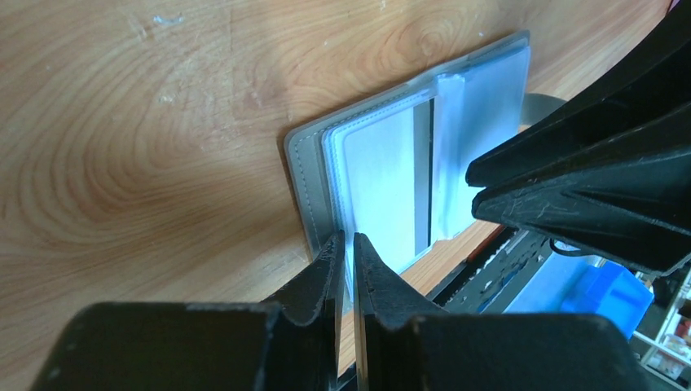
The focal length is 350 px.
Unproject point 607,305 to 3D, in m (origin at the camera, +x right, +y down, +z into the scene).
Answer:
(0.522, 0.217, 0.711)

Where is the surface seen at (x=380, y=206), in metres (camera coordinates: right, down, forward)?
(0.012, 0.003, 0.153)

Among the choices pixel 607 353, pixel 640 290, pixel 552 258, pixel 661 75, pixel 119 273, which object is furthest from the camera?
pixel 640 290

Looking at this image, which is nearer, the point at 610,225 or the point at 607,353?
the point at 607,353

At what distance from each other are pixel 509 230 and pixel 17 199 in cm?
33.6

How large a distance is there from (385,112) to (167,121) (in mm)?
75

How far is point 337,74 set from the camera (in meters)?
0.125

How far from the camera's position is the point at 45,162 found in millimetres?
80

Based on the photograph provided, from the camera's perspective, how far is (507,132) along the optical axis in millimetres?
201

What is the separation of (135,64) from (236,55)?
0.026 m

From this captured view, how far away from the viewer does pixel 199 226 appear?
112mm

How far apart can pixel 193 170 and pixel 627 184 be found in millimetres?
152

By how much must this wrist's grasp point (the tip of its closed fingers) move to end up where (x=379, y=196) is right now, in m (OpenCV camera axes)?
(0.013, -0.018, 0.001)

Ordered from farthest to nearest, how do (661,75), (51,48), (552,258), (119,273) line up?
(552,258)
(661,75)
(119,273)
(51,48)

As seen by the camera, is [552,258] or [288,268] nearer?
[288,268]

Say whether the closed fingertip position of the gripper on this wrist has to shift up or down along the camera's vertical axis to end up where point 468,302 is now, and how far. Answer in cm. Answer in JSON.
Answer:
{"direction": "down", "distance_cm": 7.5}

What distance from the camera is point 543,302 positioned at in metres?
0.551

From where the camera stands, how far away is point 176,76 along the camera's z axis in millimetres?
91

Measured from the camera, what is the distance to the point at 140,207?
98 millimetres

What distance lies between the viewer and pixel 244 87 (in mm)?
104

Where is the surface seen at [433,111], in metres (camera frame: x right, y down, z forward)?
(0.035, -0.037, 0.150)

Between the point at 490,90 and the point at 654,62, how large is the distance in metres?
0.062

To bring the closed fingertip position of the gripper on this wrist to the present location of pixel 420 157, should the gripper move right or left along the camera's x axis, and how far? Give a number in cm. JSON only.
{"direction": "right", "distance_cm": 3.2}

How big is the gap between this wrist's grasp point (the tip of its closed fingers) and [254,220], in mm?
42

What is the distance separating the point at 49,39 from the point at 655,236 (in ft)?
0.680

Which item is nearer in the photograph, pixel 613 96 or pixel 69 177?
pixel 69 177

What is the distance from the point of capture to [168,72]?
0.090 m
